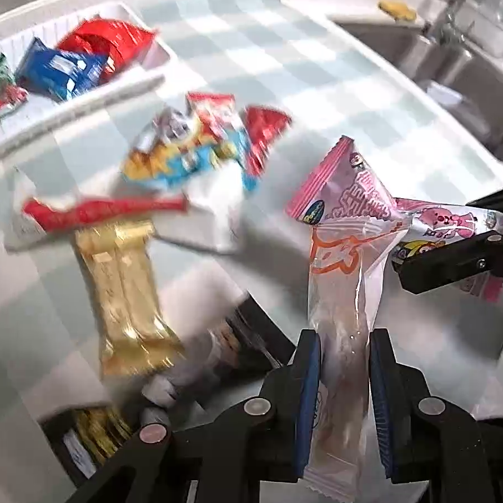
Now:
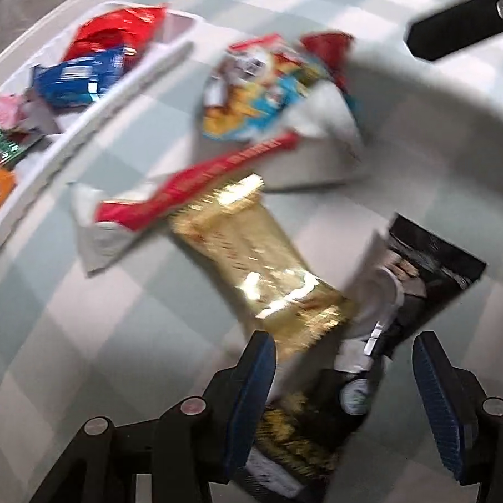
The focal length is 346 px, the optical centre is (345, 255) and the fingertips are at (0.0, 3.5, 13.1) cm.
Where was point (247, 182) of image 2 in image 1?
[141, 226]
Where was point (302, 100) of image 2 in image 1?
[210, 170]
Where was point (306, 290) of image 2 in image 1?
[154, 329]
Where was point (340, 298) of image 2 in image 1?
[178, 345]
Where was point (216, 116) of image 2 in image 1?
[137, 162]
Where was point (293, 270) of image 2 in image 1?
[148, 310]
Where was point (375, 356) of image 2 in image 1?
[179, 400]
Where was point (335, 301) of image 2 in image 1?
[173, 346]
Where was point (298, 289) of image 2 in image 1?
[148, 327]
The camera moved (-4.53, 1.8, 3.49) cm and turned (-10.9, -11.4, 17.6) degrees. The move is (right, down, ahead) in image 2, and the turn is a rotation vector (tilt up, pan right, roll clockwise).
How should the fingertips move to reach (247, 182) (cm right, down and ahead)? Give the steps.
In image 1: (141, 226)
Lens distortion: too large to triangulate
Estimated depth ≈ 18.2 cm
Right of the camera ≈ -5.4 cm
Down from the camera ≈ -4.0 cm
Offset = (right, down, depth) − fingertips = (-5.4, -4.0, 18.2) − (0.0, 3.5, 13.1) = (-5.4, -7.5, 5.1) cm
Would the fingertips close on that exact spot? no
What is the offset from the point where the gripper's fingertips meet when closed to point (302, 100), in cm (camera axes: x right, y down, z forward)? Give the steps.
In image 1: (210, 170)
Lens distortion: too large to triangulate
Estimated depth ≈ 19.3 cm
Right of the camera ≈ -2.6 cm
Down from the camera ≈ -9.4 cm
Offset = (right, down, depth) − fingertips = (-2.6, -9.4, 19.3) − (0.0, 3.5, 13.1) = (-2.6, -12.9, 6.2) cm
Would the fingertips close on that exact spot? no
